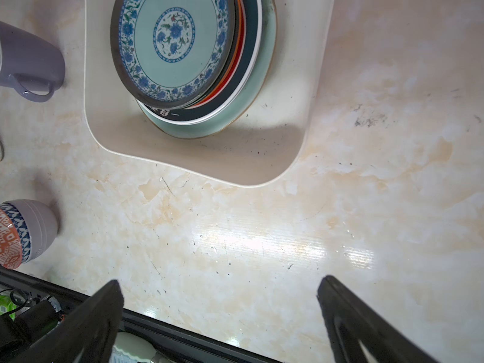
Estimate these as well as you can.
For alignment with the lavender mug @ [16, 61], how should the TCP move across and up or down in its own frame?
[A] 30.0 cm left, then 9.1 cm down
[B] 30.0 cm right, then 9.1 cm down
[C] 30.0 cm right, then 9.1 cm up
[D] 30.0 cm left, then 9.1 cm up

[D]

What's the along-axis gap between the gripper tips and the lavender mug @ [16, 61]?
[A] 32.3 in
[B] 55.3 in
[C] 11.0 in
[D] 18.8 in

[C]

